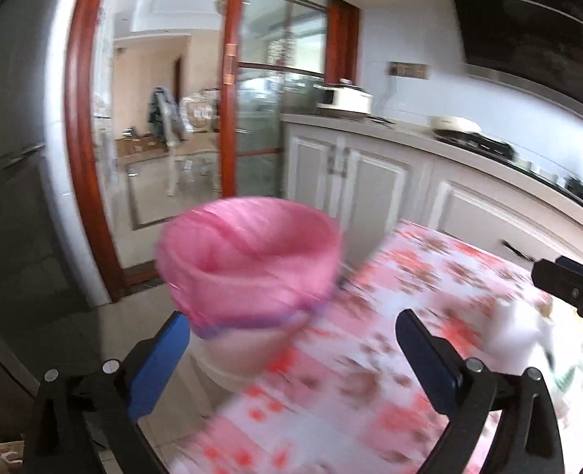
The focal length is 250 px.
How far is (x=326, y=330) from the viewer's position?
284 mm

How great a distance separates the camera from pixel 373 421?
0.180 metres

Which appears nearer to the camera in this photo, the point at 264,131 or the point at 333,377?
the point at 333,377

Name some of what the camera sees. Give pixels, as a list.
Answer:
- pink bag (249,269)

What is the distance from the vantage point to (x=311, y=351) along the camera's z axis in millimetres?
257

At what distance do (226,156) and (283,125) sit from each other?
0.420m

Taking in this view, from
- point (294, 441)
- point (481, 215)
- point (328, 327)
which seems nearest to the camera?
point (294, 441)

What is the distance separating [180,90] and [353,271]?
5.043 m

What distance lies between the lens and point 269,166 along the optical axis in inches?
57.15

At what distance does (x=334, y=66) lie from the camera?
51.48 inches

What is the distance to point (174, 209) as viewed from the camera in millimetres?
2025

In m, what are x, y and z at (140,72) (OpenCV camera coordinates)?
(-3.050, -3.344, 3.566)

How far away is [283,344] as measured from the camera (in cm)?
28.2

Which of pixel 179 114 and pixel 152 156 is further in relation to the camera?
pixel 152 156

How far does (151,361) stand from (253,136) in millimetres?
1380

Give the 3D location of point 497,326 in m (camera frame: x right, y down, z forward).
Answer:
(0.268, 0.113, 0.227)

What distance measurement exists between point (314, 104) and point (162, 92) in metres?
1.507

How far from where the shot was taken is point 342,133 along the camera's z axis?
0.922m
